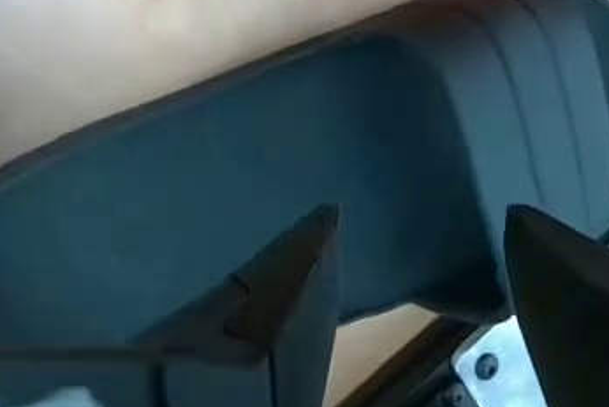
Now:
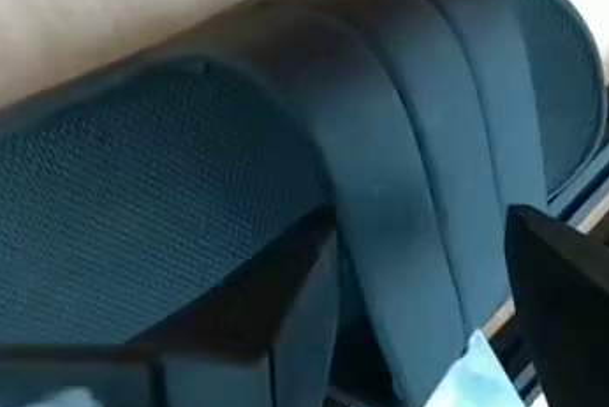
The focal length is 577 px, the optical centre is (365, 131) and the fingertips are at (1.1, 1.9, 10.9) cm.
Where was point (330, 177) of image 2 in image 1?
[460, 125]
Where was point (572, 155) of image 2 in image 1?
out of view
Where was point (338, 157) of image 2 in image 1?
[465, 110]
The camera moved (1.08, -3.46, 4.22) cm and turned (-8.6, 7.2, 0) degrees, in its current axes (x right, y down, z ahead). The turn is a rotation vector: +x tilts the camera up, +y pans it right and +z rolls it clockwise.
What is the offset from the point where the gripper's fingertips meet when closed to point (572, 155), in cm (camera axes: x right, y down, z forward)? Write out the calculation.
Same point in image 1: out of view, so can't triangulate
Depth ≈ 19.5 cm
Right of the camera = (x − centre x) × depth ÷ focal length = (572 − 365) × 19.5 ÷ 577 = 7.0 cm
Down from the camera = (y − centre y) × depth ÷ focal length = (155 − 131) × 19.5 ÷ 577 = 0.8 cm
Offset = (right, down, depth) − fingertips = (7.0, 0.8, 19.5) − (1.1, 1.9, 10.9) = (5.9, -1.1, 8.6) cm
Between the fingers? no
